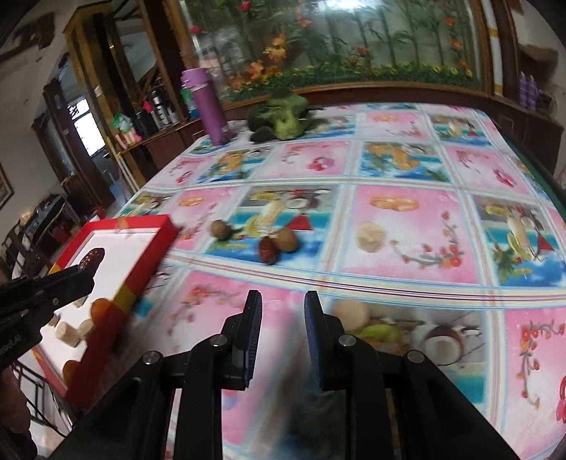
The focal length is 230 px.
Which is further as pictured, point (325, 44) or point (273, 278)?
point (325, 44)

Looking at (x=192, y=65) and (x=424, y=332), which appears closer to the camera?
(x=424, y=332)

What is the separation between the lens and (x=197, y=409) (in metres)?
0.04

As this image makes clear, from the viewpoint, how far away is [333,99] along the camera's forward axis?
42.00 inches

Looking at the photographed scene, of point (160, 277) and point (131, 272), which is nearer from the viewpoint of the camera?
point (131, 272)

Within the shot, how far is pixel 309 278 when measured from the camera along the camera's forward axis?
7.12 inches

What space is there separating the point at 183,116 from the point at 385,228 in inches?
65.84

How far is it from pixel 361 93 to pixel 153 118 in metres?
1.52

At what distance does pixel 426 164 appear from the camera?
0.26 m

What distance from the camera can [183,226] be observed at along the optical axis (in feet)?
0.96

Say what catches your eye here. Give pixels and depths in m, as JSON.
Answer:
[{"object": "pale round chunk", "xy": [349, 313], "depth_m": 0.149}]

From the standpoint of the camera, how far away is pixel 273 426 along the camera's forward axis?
0.325 feet

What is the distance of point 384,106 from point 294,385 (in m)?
0.56

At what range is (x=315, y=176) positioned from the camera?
0.29 metres

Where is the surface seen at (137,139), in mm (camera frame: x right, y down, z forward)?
(-1196, -758, 1496)

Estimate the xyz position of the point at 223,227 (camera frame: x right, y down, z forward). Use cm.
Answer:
(-6.4, -0.3, 23.9)

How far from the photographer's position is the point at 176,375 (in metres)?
0.06

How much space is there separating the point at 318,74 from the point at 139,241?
1278mm
